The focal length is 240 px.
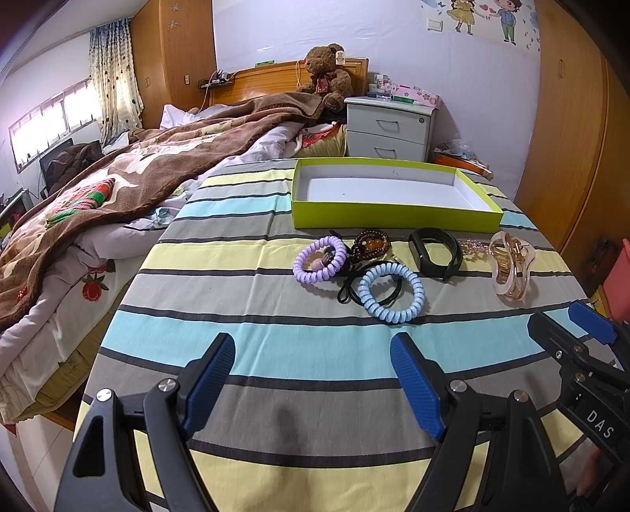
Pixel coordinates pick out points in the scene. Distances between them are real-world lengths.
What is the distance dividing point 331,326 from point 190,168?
634 millimetres

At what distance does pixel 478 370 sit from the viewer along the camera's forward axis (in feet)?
0.459

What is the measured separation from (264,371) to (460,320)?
160 mm

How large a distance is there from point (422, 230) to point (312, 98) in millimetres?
1185

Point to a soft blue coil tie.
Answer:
(392, 294)

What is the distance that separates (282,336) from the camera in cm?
17.2

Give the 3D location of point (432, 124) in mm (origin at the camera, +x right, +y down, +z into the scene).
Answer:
(568, -691, 886)

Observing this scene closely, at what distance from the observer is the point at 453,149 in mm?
1076

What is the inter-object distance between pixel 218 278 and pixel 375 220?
17.4 centimetres

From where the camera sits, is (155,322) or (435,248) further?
(435,248)

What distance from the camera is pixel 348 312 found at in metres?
0.186

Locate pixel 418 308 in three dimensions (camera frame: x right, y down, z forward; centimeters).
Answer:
(8.3, 2.9, 17.3)

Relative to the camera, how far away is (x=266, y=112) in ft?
3.079

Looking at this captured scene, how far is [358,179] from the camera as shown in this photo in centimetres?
35.7

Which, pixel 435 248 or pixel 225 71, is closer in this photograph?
pixel 435 248

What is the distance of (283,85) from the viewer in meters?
1.358

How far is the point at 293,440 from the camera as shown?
11.7 cm
